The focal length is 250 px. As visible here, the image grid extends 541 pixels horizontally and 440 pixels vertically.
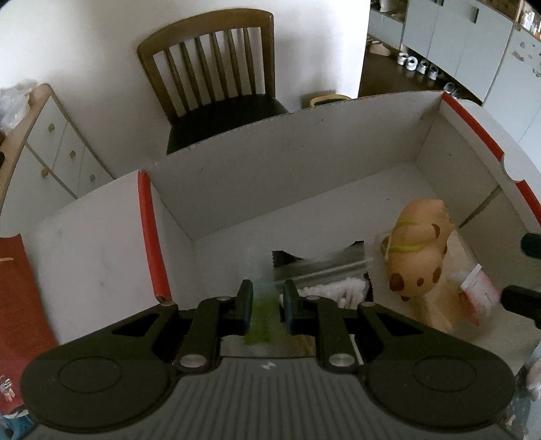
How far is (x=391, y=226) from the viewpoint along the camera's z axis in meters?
0.231

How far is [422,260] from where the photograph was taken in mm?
147

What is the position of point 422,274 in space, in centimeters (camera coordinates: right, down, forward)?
(10.5, 3.3, 14.4)

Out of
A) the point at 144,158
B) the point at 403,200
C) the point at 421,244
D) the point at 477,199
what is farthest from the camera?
the point at 144,158

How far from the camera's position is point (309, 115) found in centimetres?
16.2

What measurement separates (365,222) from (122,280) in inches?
9.96

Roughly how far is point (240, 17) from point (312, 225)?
30.48 inches

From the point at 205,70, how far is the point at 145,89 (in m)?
0.233

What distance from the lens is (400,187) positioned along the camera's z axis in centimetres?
25.1

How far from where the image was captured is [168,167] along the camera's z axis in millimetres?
154

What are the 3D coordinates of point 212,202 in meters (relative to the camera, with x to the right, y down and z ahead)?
(-0.044, -0.018, 0.201)

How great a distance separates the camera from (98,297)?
0.219m

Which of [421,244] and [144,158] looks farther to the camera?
[144,158]

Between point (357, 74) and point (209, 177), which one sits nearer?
point (209, 177)

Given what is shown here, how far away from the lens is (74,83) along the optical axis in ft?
1.896

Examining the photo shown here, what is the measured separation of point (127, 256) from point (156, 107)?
812 millimetres

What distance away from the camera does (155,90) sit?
2.391 feet

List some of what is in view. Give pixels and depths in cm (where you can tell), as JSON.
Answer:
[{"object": "clear bottle", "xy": [262, 301]}, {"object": "white cardboard box", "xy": [271, 162], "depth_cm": 18.8}]
